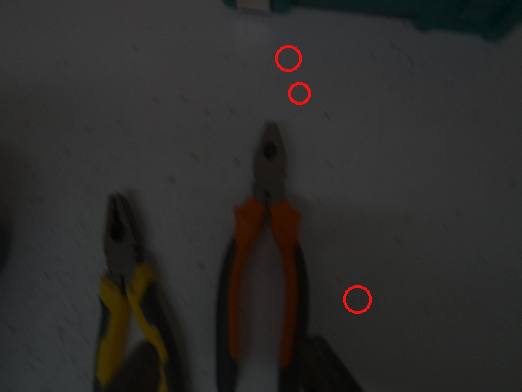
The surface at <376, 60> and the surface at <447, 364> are 207mm apart.
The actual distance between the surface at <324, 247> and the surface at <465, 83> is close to 164mm.
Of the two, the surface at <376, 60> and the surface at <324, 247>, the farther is the surface at <376, 60>.
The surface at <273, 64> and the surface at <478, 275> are 203mm apart.
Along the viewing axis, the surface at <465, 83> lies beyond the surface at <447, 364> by 65mm.
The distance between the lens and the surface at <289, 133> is 222mm.
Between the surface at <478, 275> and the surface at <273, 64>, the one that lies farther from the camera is the surface at <273, 64>.
